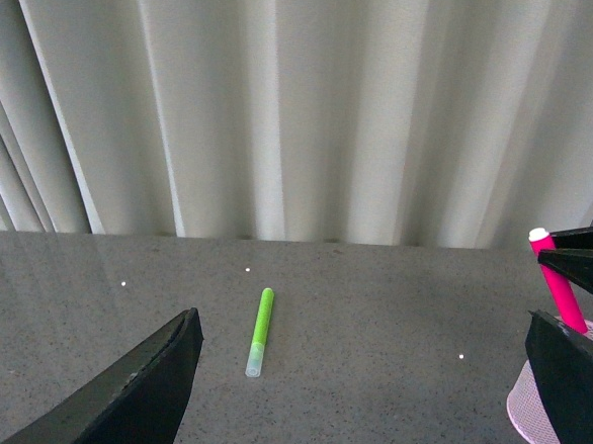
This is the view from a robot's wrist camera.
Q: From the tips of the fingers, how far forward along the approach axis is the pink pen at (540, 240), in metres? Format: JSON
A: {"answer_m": 0.132}
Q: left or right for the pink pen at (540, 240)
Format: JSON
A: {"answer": "right"}
